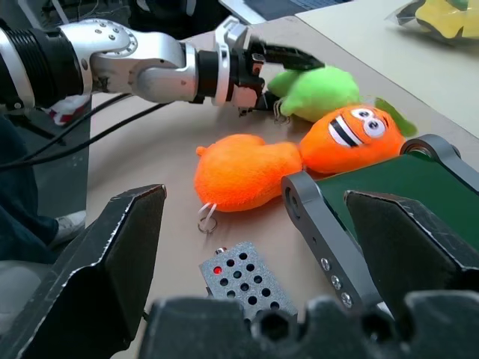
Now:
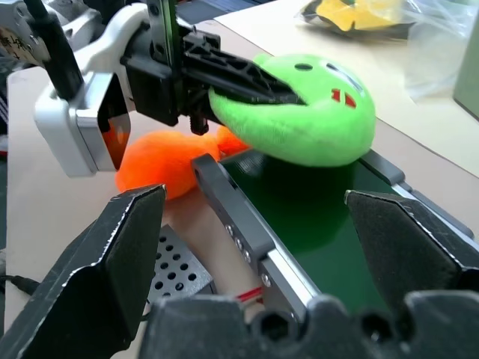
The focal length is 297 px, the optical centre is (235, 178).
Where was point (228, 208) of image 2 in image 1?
[329, 240]
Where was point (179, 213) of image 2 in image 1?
[255, 226]
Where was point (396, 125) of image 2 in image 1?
out of view
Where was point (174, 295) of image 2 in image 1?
hidden
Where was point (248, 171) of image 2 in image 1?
hidden
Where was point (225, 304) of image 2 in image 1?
on the gripper
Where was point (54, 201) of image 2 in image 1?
hidden
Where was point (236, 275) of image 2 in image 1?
hidden
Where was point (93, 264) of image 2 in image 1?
on the gripper
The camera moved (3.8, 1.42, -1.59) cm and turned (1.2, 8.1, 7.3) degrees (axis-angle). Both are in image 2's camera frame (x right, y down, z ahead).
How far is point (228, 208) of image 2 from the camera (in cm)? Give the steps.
Match in image 1: (329, 240)
Lens distortion: small
Without the rotation = (329, 240) rotated by (-1.2, -8.1, -7.3) degrees = (292, 235)
Parallax in x = 292 - 228 = 64 px
Pixels from centre = 292 - 235 = 57 px
Depth = (focal length * move right - pixels from centre * move ahead) / parallax = (297 * 3.8 - 57 * (-1.59)) / 64 = (1128.6 - (-90.63)) / 64 = 1219.23 / 64 = 19.1 cm
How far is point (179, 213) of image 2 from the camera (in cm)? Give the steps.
Match in image 1: (255, 226)
Lens distortion: small
Without the rotation = (255, 226) rotated by (-1.2, -8.1, -7.3) degrees = (219, 232)
Parallax in x = 219 - 179 = 40 px
Pixels from centre = 219 - 235 = -16 px
Depth = (focal length * move right - pixels from centre * move ahead) / parallax = (297 * 3.8 - (-16) * (-1.59)) / 40 = (1128.6 - 25.44) / 40 = 1103.16 / 40 = 27.6 cm
